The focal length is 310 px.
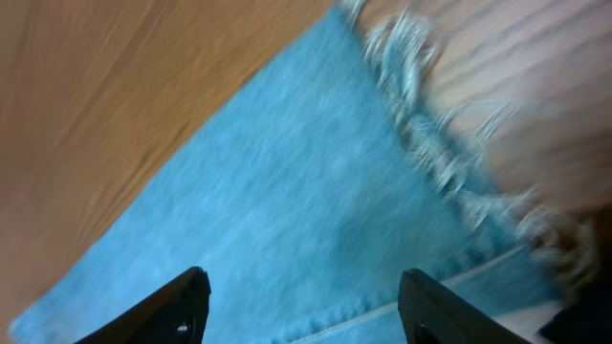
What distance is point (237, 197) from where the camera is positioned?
22.6 centimetres

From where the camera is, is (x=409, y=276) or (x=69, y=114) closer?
(x=409, y=276)

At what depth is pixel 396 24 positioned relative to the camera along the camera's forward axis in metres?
0.142

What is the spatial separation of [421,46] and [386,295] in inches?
5.02

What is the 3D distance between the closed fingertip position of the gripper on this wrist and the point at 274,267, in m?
0.126

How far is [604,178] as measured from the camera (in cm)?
10.9

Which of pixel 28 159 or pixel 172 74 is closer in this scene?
pixel 172 74

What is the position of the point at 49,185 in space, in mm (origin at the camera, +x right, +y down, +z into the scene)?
(-398, 24, 481)

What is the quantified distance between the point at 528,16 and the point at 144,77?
10.79 inches

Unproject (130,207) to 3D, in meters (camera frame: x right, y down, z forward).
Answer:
(-0.184, 0.040, 0.329)

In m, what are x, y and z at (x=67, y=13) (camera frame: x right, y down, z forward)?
(-0.261, -0.174, 0.340)

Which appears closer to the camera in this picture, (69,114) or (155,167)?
(155,167)

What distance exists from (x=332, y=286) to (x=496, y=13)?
159 millimetres

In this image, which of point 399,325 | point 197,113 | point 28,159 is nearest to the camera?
point 399,325

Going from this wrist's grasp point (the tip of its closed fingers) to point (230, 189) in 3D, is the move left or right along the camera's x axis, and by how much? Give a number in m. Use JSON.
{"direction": "left", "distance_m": 0.053}

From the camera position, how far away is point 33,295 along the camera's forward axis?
66.6cm

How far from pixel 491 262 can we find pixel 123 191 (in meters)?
0.339

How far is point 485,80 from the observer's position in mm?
126

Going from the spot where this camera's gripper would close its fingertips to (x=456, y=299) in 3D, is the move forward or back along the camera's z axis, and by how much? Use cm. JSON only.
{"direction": "back", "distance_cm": 2.5}

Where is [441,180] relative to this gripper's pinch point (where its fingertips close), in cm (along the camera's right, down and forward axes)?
(6.4, -3.0, 4.7)

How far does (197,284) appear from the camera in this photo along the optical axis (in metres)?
0.086

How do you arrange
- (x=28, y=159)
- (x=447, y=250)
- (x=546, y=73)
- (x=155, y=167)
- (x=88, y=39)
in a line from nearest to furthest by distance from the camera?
1. (x=546, y=73)
2. (x=447, y=250)
3. (x=155, y=167)
4. (x=88, y=39)
5. (x=28, y=159)

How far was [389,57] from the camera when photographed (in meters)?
0.146

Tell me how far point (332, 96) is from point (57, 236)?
551mm

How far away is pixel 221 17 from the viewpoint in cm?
20.6

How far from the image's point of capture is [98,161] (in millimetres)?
357

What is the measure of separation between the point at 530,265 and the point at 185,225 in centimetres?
24.6
